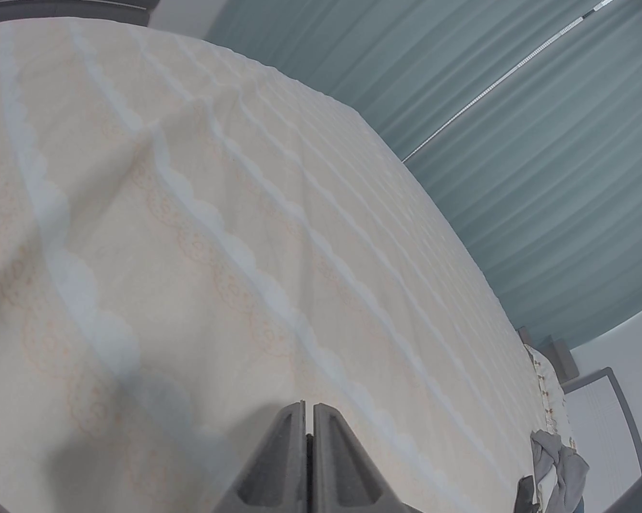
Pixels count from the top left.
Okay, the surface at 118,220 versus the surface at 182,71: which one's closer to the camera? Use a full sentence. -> Between the surface at 118,220 and the surface at 182,71, the lens is nearest to the surface at 118,220.
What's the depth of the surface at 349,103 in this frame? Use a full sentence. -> The range from the camera to the surface at 349,103 is 1234 millimeters.
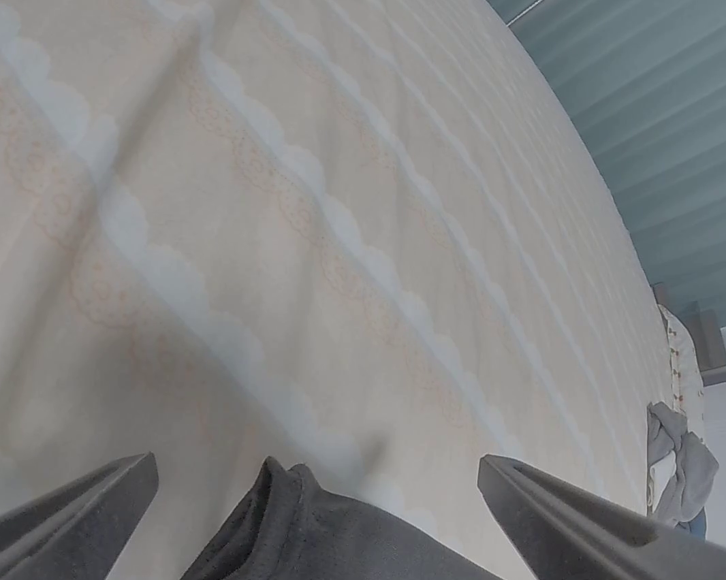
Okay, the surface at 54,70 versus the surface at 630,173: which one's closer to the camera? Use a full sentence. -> Between the surface at 54,70 and the surface at 630,173, the lens is nearest to the surface at 54,70.
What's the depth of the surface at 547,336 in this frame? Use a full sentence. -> The range from the camera to the surface at 547,336 is 277 millimeters.
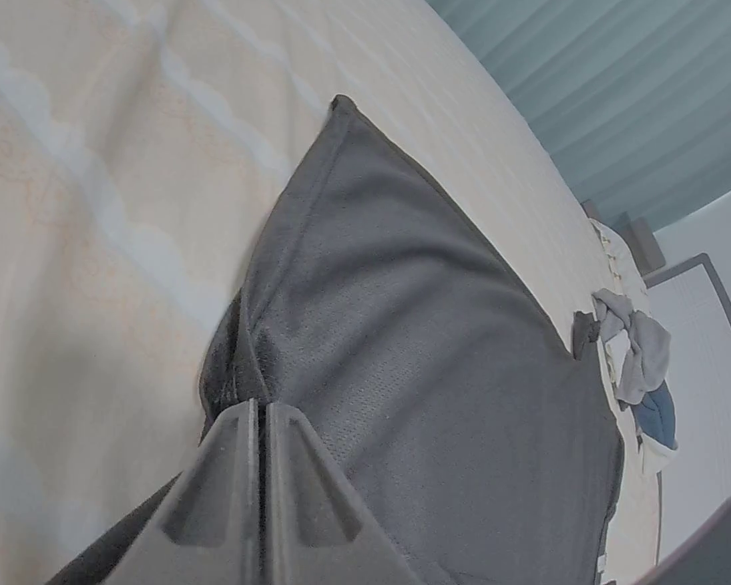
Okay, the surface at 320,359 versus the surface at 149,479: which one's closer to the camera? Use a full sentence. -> Between the surface at 320,359 and the surface at 149,479, the lens is nearest to the surface at 149,479.
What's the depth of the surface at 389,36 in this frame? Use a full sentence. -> The range from the camera to the surface at 389,36 is 376 millimeters.
